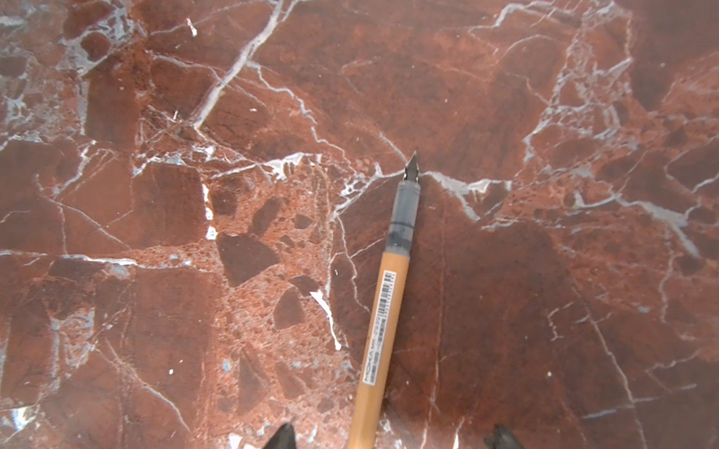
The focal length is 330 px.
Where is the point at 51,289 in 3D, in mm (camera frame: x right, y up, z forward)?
(-154, -32, 178)

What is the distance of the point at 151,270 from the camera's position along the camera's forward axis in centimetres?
16.9

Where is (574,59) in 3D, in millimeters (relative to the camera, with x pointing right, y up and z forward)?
(101, 72, 151)

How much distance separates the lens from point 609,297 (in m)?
0.124

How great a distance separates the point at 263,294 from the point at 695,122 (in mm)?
204

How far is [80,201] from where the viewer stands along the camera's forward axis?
7.38 inches

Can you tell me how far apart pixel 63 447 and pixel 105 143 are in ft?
0.465

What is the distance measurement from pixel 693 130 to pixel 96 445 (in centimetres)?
29.7

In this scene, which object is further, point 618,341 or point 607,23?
point 607,23

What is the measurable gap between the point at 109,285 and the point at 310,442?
123 millimetres

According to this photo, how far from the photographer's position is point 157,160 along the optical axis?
0.184m

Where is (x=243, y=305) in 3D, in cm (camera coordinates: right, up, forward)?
(-5.3, -3.6, 15.5)

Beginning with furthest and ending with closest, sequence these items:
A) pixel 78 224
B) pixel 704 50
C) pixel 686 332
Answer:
pixel 78 224, pixel 704 50, pixel 686 332

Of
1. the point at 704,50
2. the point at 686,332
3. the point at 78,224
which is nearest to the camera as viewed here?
the point at 686,332

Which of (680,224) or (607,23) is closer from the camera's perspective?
(680,224)

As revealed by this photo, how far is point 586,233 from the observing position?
0.132 meters

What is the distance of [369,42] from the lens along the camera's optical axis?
0.575 feet

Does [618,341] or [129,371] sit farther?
[129,371]

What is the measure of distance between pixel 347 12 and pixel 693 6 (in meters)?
0.163

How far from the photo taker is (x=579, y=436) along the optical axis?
115 mm

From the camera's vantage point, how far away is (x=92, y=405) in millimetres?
159

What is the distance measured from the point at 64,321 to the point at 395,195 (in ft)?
0.568

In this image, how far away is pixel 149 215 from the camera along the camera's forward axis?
17.7cm
